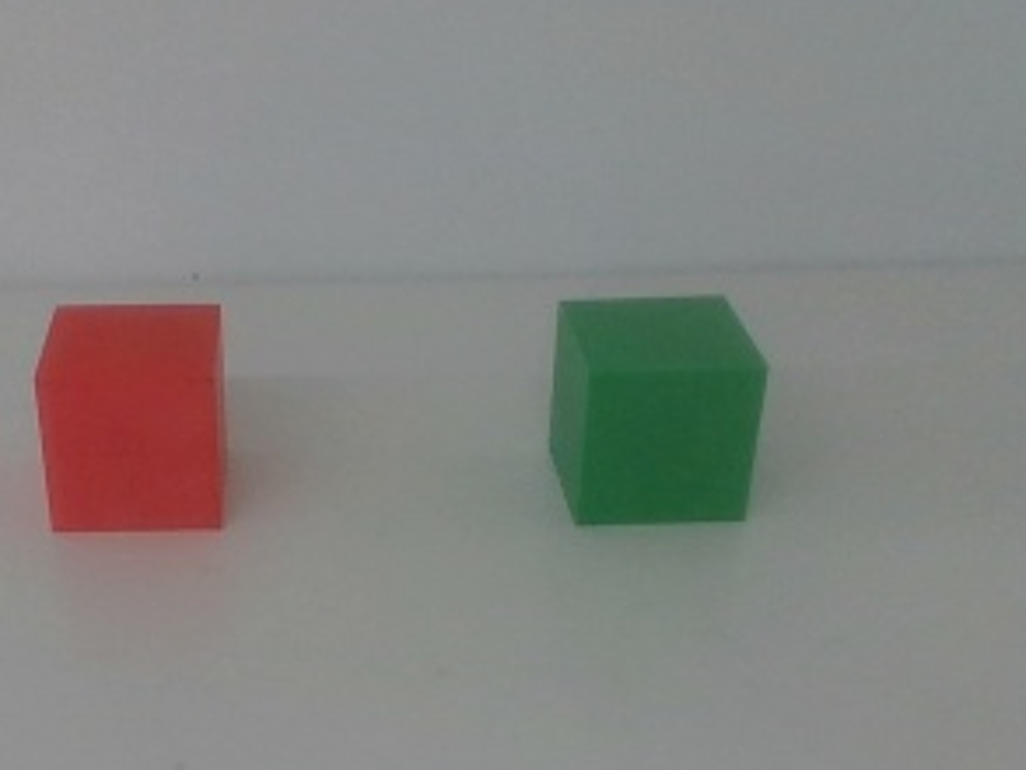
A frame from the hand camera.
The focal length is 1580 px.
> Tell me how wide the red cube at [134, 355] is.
5.0 centimetres
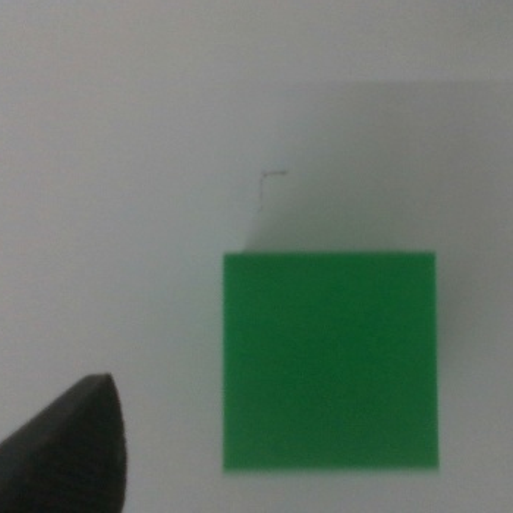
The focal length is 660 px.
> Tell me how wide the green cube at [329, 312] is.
5.0 centimetres
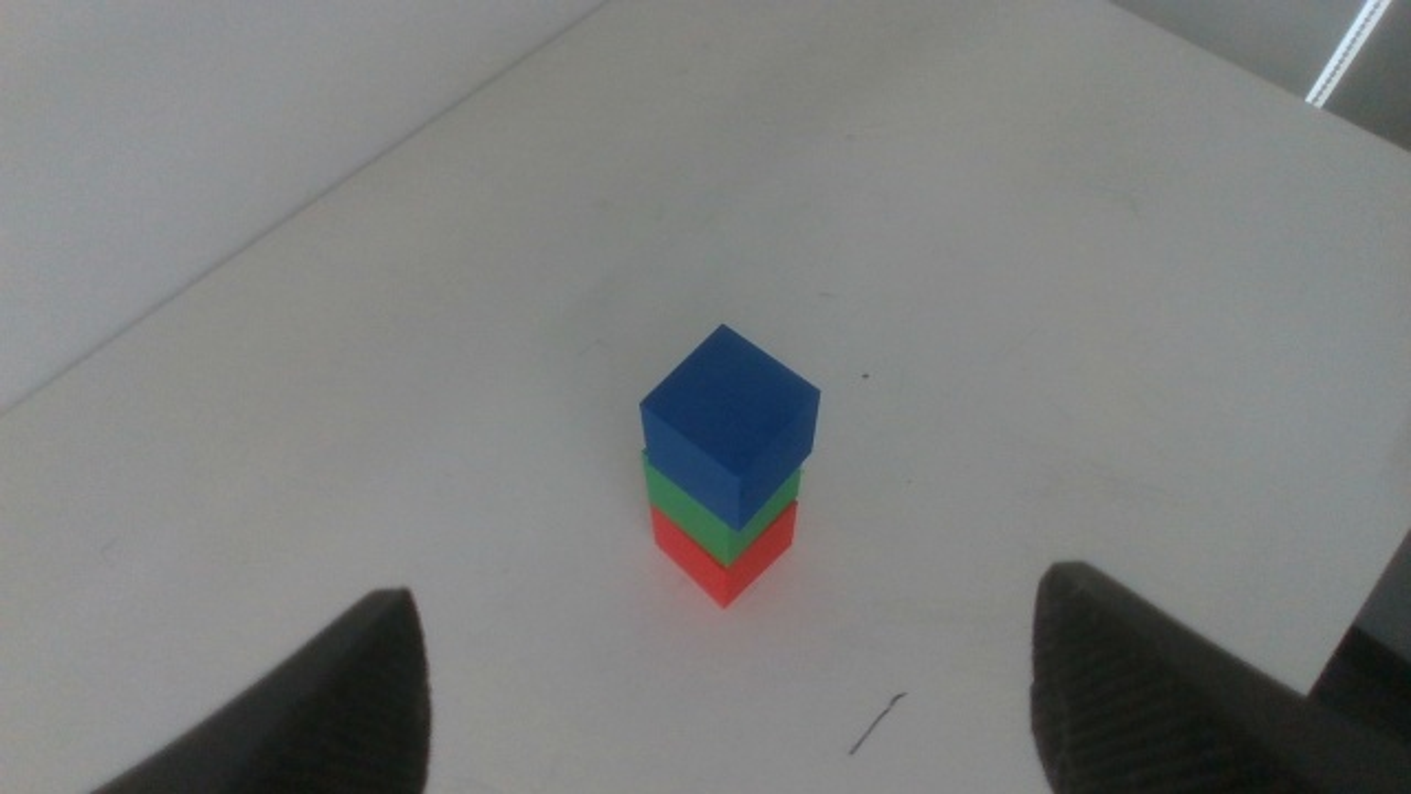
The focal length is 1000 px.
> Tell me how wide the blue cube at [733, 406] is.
6.2 centimetres
